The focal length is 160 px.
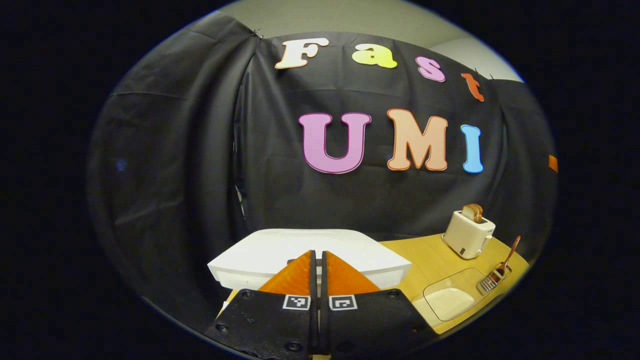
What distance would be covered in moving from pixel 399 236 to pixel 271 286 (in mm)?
769

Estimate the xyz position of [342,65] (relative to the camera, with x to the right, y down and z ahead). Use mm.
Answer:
(110, -628, 556)

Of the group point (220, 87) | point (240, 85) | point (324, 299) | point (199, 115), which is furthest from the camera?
point (240, 85)

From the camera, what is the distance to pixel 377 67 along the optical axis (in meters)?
0.529

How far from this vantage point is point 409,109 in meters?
0.542

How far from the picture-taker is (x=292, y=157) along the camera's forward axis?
656mm

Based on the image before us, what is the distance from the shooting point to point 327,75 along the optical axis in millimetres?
578

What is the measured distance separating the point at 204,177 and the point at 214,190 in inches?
2.88

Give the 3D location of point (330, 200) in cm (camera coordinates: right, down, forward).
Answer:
(4.8, 8.8, 66.6)

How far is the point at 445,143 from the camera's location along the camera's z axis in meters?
0.552

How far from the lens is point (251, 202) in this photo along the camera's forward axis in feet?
2.212

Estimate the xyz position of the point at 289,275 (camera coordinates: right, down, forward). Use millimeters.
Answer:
(-21, 76, 95)

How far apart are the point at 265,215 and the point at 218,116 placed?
535mm

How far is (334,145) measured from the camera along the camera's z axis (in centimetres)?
63.2

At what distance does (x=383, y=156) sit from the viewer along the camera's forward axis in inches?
23.80

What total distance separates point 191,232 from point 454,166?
1.159 meters

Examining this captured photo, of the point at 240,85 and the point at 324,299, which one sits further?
the point at 240,85

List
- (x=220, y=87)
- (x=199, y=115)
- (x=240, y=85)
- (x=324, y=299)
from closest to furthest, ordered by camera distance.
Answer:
(x=324, y=299) → (x=199, y=115) → (x=220, y=87) → (x=240, y=85)

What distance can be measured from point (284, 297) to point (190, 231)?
54.9 centimetres

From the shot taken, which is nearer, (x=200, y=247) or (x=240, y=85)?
(x=200, y=247)

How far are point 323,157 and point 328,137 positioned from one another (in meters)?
0.096

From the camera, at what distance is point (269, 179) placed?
671mm

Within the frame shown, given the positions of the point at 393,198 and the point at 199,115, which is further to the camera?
the point at 393,198
